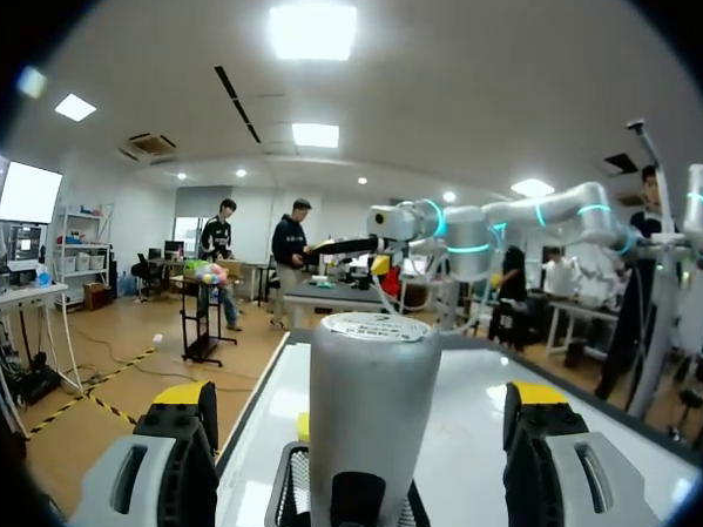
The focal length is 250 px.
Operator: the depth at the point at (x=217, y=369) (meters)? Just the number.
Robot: 1.78
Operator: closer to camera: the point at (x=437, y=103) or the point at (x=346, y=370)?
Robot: point at (x=346, y=370)
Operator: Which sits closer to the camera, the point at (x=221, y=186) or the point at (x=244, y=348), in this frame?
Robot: point at (x=244, y=348)
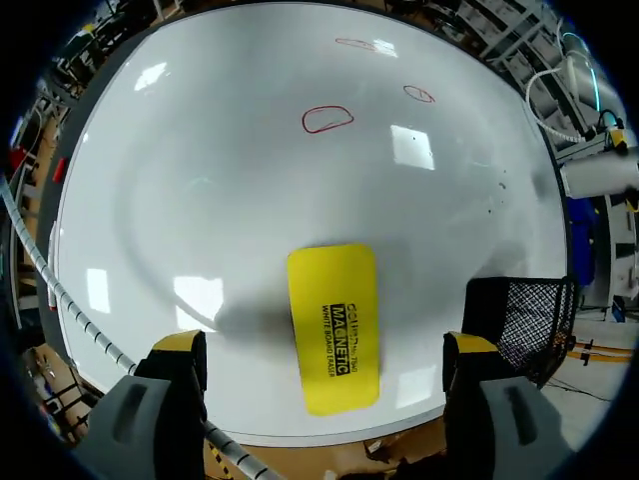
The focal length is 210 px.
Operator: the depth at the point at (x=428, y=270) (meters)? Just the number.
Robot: 0.15
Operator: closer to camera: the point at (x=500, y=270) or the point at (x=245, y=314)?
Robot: point at (x=245, y=314)
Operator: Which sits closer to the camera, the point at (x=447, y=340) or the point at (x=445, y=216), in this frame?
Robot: point at (x=447, y=340)
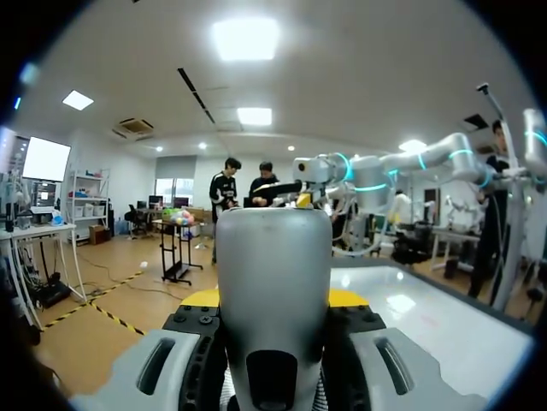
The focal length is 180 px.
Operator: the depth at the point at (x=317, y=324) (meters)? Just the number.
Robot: 0.07
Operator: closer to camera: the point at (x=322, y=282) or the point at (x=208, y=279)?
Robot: point at (x=322, y=282)
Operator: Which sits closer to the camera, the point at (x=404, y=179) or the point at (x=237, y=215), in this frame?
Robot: point at (x=237, y=215)
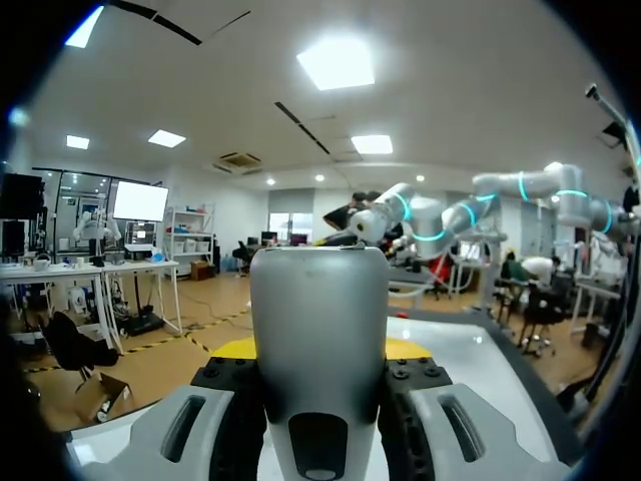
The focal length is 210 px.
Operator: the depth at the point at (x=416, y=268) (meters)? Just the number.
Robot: 2.07
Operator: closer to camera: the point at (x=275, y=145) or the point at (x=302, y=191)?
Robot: point at (x=275, y=145)
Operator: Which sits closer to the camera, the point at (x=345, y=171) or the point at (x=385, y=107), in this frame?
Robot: point at (x=385, y=107)
